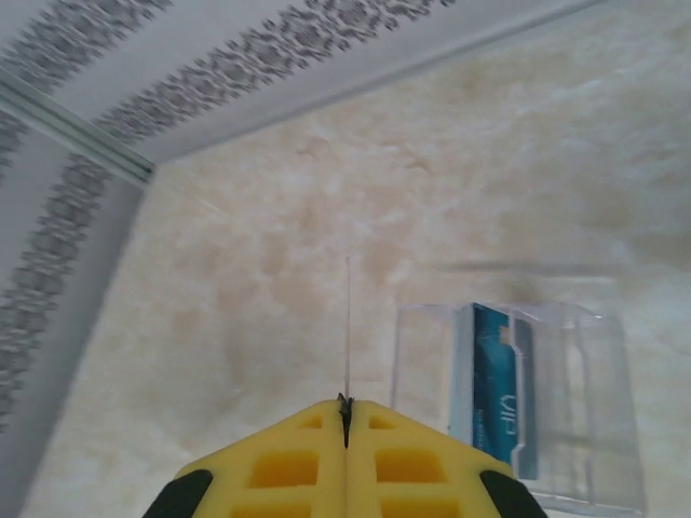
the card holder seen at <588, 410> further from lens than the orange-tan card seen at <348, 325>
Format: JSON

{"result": false}

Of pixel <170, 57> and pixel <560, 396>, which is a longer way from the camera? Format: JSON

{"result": "pixel <170, 57>"}

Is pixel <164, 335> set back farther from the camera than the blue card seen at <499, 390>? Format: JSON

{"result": true}

